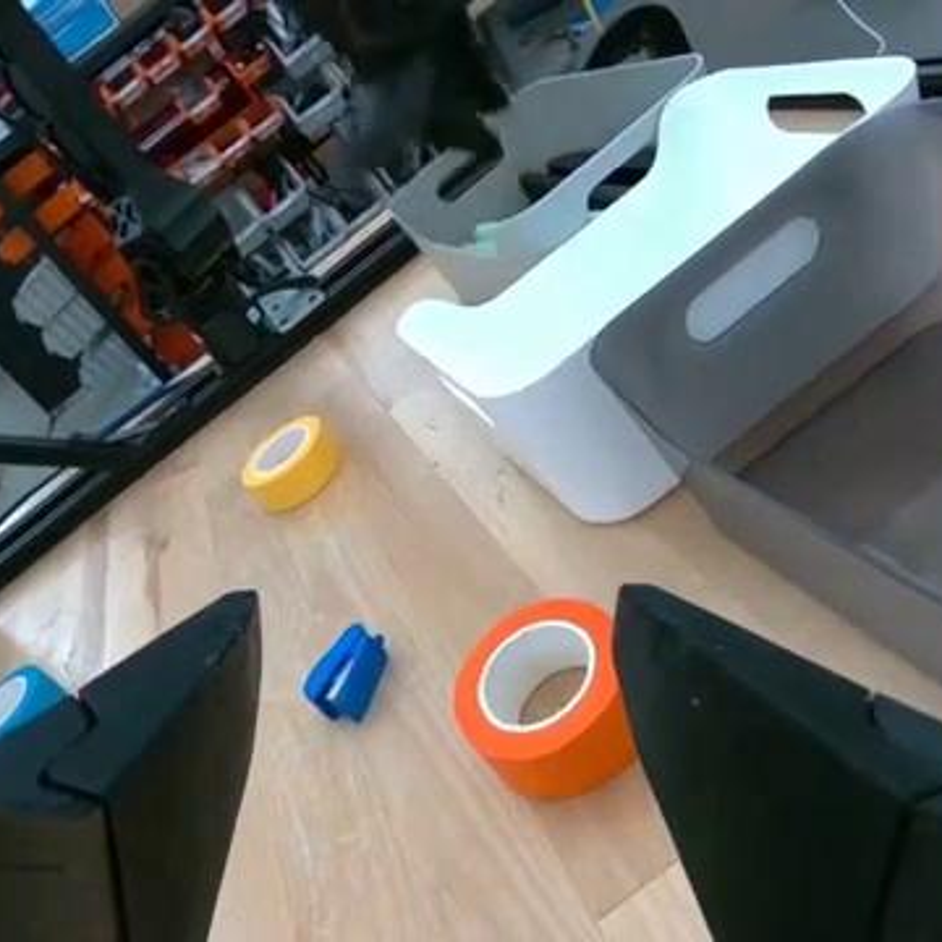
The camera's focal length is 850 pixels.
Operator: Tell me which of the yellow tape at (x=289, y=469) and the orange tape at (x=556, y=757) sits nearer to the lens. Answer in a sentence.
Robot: Weighing the yellow tape at (x=289, y=469) against the orange tape at (x=556, y=757) for camera distance, the nearer is the orange tape.
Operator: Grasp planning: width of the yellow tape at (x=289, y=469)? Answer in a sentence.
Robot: From the image, the width of the yellow tape at (x=289, y=469) is estimated at 6.1 cm.
